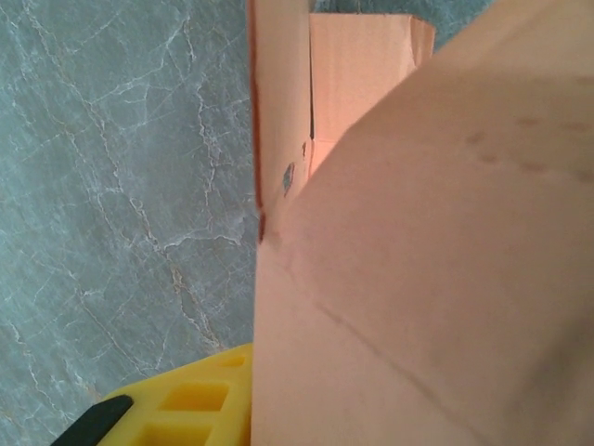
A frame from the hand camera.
**At what distance from the camera does pixel 65,81 appear (mm)?**
161

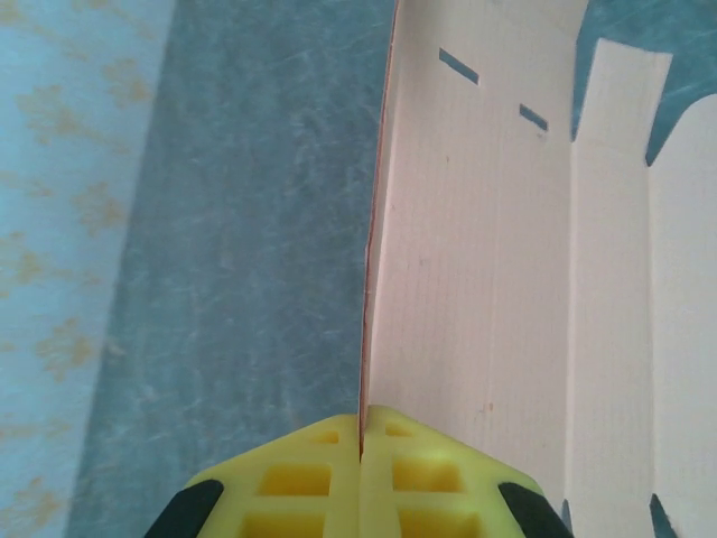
**At what distance from the camera does pixel 340,441 appear (mm)?**
77

